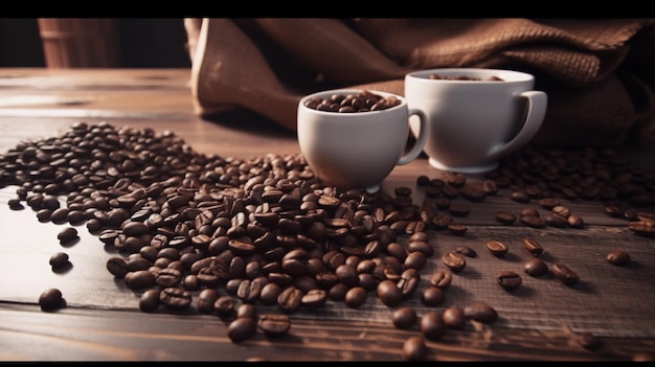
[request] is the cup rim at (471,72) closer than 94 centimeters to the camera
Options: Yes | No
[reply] Yes
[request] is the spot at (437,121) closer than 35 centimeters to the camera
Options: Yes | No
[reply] No
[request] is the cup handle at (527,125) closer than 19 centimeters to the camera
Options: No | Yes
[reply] No
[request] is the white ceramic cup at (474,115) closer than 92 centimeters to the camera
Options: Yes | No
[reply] Yes
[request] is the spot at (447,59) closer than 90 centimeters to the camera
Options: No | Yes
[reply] Yes
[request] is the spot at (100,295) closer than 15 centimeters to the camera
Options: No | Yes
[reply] No
